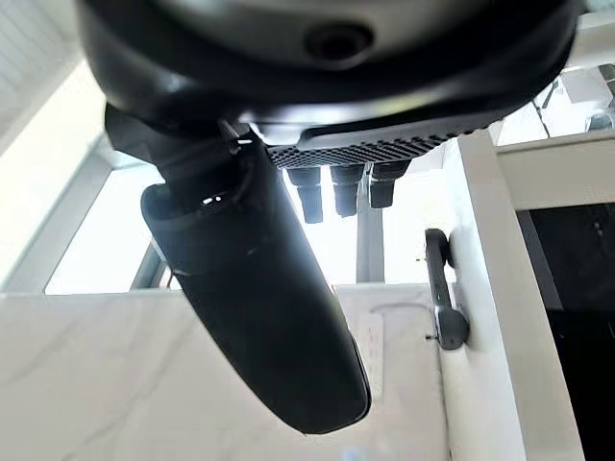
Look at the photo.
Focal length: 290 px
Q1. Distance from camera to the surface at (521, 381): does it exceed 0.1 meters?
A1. yep

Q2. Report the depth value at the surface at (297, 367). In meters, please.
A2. 0.074 meters

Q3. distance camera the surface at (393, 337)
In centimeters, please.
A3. 73.5 centimeters

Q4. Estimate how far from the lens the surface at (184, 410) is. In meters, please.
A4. 0.765 meters

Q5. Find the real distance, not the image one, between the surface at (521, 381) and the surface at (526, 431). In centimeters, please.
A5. 3.1 centimeters

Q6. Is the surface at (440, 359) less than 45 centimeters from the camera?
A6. nope

